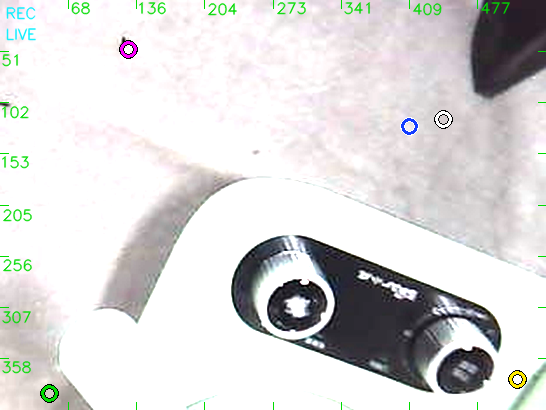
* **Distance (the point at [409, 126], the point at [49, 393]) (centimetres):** 23.3
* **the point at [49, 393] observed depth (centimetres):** 41.1
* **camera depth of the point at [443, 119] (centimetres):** 39.6
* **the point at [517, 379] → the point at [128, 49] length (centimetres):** 24.2
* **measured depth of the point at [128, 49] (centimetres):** 35.8
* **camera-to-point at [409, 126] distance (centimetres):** 39.4
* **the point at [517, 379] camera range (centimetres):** 38.8
